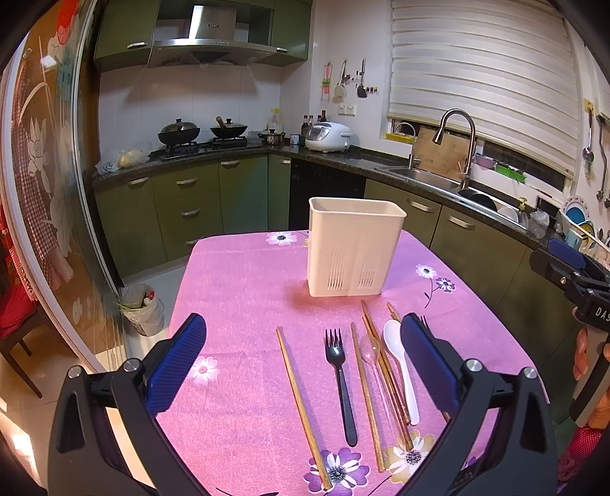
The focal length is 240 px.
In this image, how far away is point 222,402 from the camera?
0.22 metres

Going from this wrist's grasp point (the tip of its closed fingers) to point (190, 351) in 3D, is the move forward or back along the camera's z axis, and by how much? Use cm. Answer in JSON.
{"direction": "back", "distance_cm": 4.1}

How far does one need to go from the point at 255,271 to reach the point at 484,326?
464 millimetres

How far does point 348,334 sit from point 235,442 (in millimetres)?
219

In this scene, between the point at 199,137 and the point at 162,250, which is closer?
the point at 162,250

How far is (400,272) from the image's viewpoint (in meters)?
0.47

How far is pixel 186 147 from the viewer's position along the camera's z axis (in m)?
1.45

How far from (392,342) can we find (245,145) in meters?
1.75

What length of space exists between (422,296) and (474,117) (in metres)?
1.35

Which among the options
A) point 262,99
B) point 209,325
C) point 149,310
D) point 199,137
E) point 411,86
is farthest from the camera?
point 262,99

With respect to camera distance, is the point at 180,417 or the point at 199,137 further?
the point at 199,137

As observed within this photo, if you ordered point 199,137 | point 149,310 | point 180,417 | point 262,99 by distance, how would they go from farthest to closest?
point 262,99 → point 199,137 → point 149,310 → point 180,417

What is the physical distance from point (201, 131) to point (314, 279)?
6.350 ft

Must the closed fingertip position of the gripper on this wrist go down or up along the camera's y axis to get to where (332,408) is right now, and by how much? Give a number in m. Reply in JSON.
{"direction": "down", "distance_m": 0.149}

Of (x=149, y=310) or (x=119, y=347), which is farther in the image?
(x=149, y=310)

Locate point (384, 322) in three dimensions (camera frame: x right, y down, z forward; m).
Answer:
(0.132, 0.116, 0.349)

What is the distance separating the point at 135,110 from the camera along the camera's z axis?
1.24 metres

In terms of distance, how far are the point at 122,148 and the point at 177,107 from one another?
0.57 meters

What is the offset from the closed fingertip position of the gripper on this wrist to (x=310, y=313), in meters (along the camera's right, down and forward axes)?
(0.013, 0.065, 0.234)

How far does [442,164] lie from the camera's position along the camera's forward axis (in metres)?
1.17

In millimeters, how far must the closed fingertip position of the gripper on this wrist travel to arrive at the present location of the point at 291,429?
177

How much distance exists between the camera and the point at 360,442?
0.19m

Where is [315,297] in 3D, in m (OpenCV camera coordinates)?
(0.023, 0.080, 0.397)

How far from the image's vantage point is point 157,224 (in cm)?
134.1

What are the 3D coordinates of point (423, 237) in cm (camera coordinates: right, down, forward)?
(53.0, -5.8, 93.2)

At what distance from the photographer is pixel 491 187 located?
3.288 ft

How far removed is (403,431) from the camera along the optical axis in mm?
193
